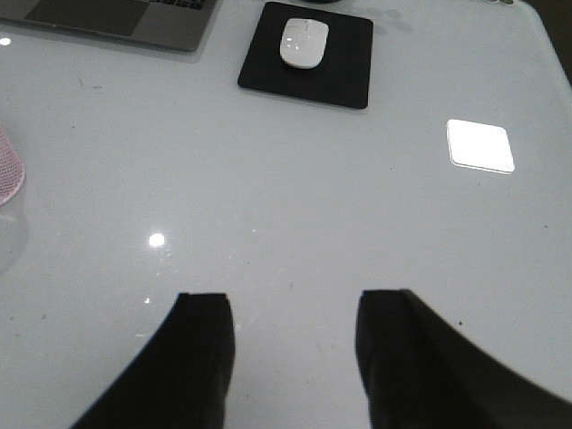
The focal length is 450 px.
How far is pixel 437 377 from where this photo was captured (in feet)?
0.271

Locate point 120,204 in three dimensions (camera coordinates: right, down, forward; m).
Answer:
(-0.159, -0.010, 0.428)

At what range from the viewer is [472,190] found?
0.489 m

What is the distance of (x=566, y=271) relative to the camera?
439mm

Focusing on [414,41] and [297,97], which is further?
[414,41]

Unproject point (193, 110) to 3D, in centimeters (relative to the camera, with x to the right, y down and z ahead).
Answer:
(-10.7, -12.1, 51.5)

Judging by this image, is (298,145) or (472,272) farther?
(298,145)

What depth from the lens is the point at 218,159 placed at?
47.5 centimetres

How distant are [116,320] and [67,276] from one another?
61 millimetres

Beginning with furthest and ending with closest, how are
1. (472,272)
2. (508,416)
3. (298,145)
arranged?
(298,145), (472,272), (508,416)

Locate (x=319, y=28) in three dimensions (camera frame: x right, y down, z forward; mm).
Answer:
(45, -250, 599)

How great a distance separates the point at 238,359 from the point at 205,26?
1.465 feet

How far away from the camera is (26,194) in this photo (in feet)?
1.389

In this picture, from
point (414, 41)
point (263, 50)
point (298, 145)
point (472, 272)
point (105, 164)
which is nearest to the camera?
point (472, 272)

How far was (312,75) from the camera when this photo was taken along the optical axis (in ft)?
1.881

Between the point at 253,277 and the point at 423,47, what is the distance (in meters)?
0.446

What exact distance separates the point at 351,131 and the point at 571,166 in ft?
0.859

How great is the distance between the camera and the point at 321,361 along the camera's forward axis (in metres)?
0.362

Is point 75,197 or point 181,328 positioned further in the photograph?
point 75,197

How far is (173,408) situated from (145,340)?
306mm

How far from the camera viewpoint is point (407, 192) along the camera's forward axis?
1.564ft

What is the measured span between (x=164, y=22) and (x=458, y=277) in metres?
0.484

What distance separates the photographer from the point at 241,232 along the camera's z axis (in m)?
0.424
